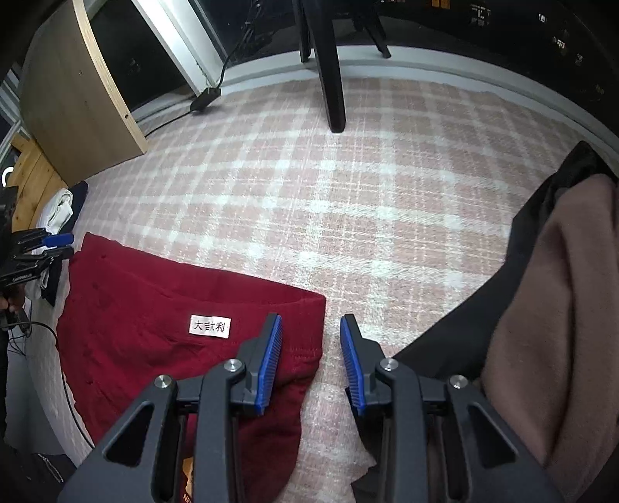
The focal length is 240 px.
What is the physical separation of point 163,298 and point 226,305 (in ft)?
0.21

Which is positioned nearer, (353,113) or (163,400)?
(163,400)

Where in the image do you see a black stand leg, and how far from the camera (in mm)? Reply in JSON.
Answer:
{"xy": [329, 77], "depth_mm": 175}

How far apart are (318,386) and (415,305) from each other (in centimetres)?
8.1

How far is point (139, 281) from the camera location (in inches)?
7.14

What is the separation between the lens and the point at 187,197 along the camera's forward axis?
0.738 feet

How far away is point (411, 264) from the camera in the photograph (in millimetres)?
151

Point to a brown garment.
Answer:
(561, 309)

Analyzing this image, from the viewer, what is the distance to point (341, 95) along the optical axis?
0.19 meters

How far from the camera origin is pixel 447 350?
11.1 cm

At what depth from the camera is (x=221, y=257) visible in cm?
18.7

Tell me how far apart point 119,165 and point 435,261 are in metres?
0.53

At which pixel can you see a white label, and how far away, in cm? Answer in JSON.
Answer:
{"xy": [210, 325], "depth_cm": 15.6}

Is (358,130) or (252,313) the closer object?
(252,313)

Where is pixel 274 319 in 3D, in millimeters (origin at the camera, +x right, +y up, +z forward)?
(-17, -30, 115)

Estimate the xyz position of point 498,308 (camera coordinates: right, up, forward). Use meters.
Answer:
(0.115, -0.030, 0.110)

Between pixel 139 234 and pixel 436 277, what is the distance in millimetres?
302

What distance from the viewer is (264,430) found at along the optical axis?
0.12 meters

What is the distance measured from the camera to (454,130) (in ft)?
0.60

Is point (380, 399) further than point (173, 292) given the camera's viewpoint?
No
